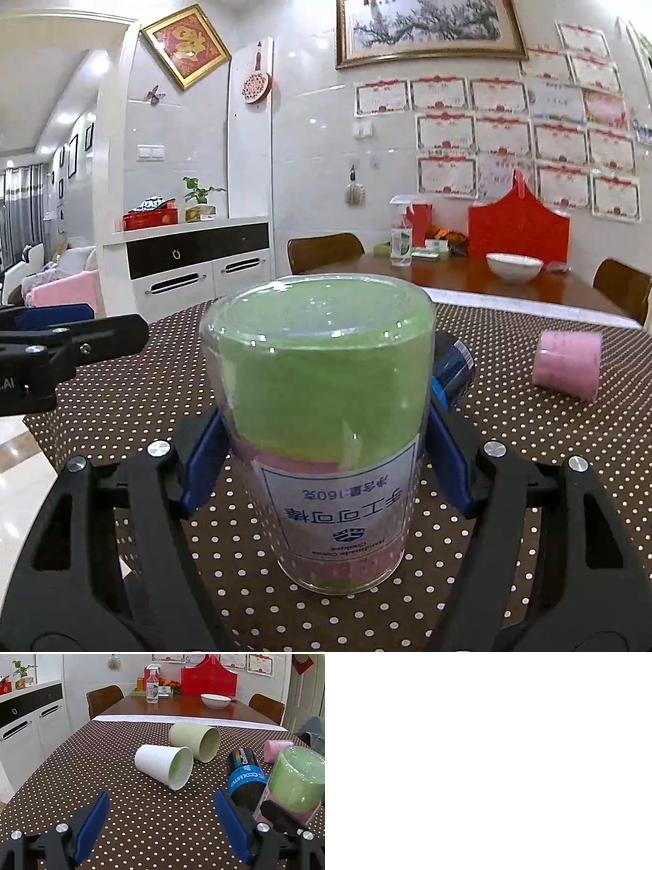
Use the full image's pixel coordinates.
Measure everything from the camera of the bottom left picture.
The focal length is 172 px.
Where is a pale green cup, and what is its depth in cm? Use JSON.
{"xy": [195, 740], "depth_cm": 34.0}
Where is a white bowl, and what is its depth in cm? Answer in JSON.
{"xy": [216, 699], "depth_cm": 81.7}
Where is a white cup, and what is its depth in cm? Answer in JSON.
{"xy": [162, 762], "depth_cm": 26.6}
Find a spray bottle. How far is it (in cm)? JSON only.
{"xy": [152, 687], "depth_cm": 88.2}
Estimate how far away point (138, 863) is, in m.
0.17
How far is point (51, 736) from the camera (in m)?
1.27
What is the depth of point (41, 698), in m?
1.07
